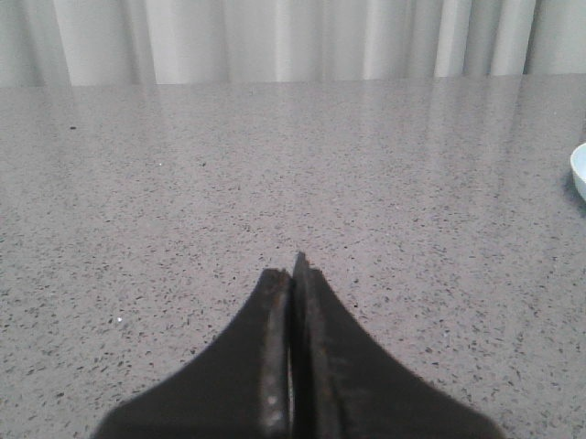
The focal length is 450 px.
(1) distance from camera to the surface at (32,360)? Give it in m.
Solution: ~0.194 m
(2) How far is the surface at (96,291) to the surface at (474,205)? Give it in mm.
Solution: ~243 mm
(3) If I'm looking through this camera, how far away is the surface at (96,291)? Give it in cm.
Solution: ~23.5 cm
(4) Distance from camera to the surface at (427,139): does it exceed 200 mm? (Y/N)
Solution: Y
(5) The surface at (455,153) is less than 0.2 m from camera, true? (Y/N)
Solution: N
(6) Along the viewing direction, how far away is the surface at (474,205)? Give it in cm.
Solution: ~31.0 cm
